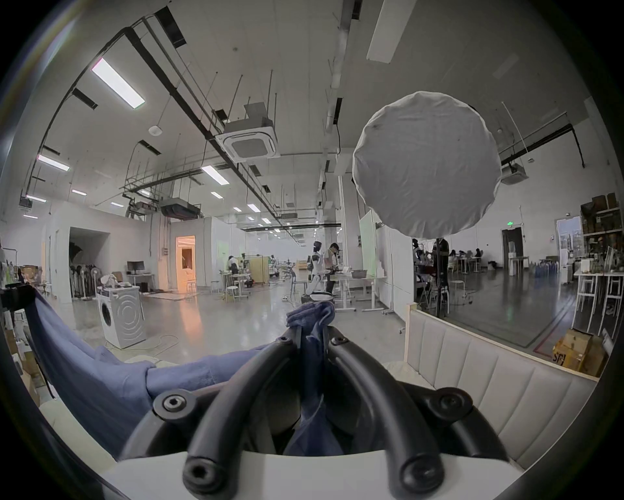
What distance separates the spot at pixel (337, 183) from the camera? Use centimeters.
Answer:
~702.6cm
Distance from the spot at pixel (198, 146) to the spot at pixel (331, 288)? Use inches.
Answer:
~240.8in
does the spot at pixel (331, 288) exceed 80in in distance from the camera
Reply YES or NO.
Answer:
YES
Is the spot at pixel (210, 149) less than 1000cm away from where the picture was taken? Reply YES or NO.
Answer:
YES
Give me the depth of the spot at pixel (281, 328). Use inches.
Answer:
~119.5in
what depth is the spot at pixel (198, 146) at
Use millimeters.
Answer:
~4791mm
